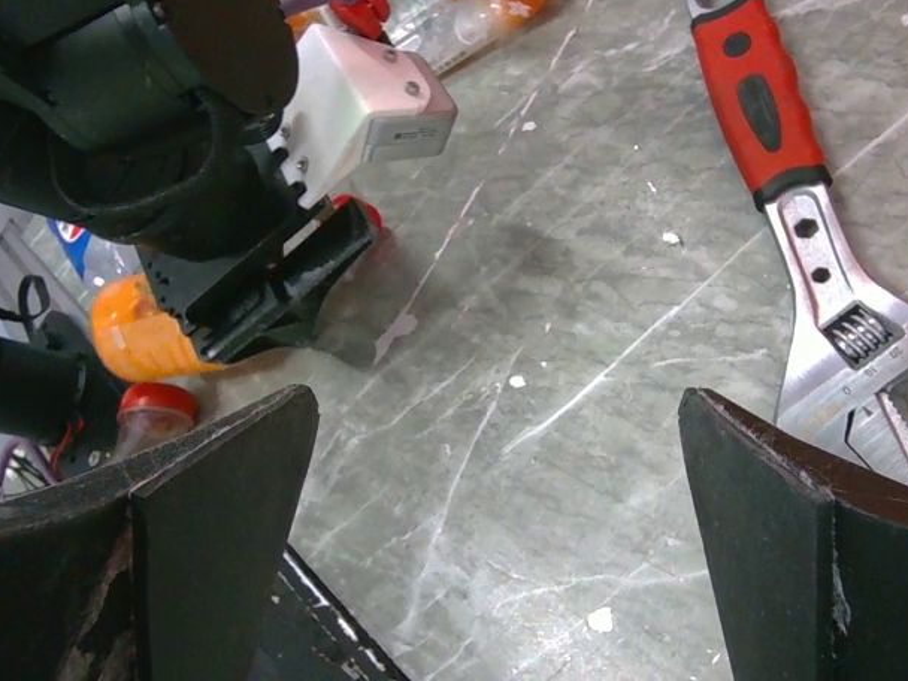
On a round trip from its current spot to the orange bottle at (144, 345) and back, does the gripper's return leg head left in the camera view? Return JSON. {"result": "no"}
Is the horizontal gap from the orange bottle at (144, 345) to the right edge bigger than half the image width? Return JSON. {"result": "yes"}
